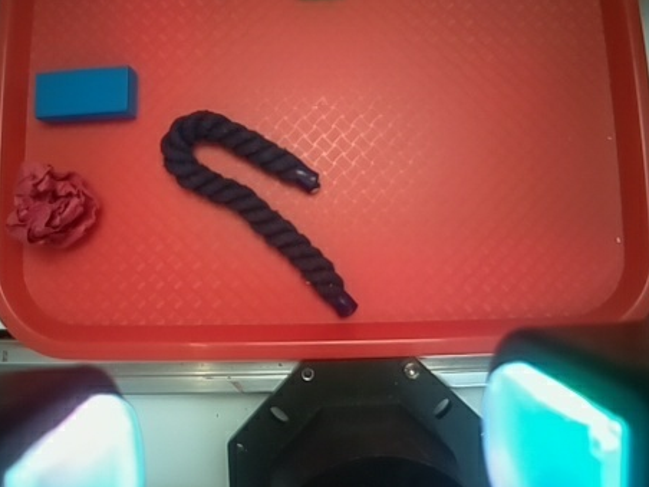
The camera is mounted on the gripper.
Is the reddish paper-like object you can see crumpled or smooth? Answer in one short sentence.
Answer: It is crumpled.
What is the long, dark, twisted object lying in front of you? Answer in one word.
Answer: Rope
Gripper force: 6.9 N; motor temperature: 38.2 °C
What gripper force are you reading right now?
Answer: 6.9 N
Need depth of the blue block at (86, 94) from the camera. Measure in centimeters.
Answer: 27.4 centimetres
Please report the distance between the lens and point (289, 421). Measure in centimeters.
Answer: 26.0 centimetres
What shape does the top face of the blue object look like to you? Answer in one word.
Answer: Rectangle
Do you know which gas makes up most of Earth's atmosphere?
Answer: Nitrogen
